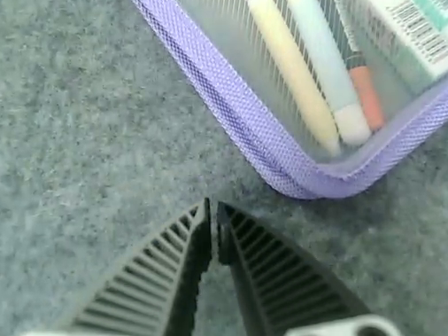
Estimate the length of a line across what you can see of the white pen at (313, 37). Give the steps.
True size ≈ 1.3 cm
Edges: (303, 41), (331, 30)
Size in the image = sqrt((331 - 303)^2 + (41 - 30)^2) = 30 px
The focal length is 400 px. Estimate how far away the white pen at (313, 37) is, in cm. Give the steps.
Depth = focal length * true size / size in the image = 400 * 1.3 / 30 = 17.3 cm
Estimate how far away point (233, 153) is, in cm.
15.8
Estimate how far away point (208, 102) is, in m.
0.160
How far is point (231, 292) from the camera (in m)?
0.146
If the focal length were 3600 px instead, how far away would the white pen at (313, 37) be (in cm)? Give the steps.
Depth = focal length * true size / size in the image = 3600 * 1.3 / 30 = 156.0 cm
